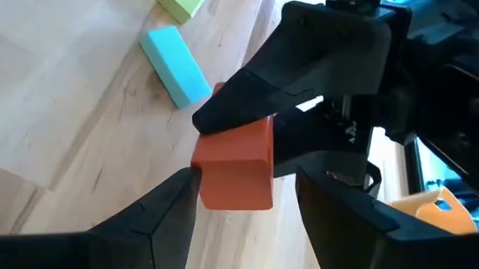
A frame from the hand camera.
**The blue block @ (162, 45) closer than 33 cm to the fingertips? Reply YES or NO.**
YES

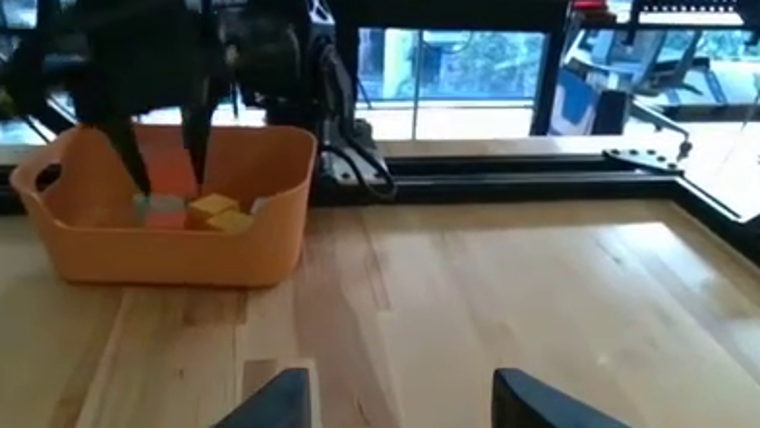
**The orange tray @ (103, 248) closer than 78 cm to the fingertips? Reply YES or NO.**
YES

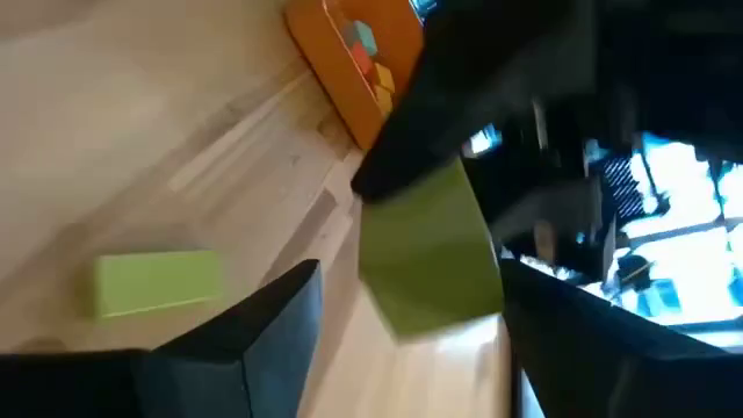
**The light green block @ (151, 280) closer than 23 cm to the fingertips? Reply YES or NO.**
YES

